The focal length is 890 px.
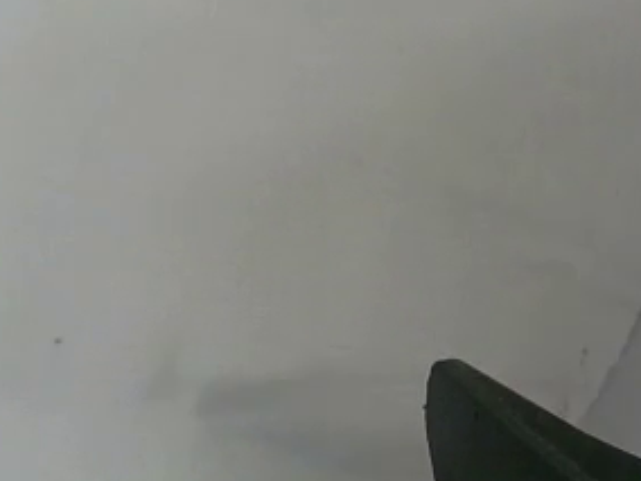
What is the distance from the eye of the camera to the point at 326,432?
9.03 inches

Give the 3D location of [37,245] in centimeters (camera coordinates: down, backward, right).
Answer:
(0.1, -24.2, -8.0)

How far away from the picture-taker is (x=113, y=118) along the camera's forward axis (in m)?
0.244

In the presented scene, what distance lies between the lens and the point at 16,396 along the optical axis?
24.0 cm

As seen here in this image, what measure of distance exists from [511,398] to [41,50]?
178 mm

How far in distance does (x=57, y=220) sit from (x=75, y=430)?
0.192 ft

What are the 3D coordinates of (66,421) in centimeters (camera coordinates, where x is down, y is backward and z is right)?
(5.0, -23.7, -7.0)

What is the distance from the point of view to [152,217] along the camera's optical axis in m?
0.240

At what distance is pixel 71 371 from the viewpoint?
23.8 centimetres

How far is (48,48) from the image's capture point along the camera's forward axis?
247 millimetres

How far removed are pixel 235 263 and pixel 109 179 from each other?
4.3 cm

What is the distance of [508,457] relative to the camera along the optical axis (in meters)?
0.113

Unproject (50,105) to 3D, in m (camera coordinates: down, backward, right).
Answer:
(-0.039, -0.246, -0.077)

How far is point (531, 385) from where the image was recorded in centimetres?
23.4

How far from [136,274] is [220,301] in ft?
0.081

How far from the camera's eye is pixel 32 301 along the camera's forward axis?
24.1 centimetres
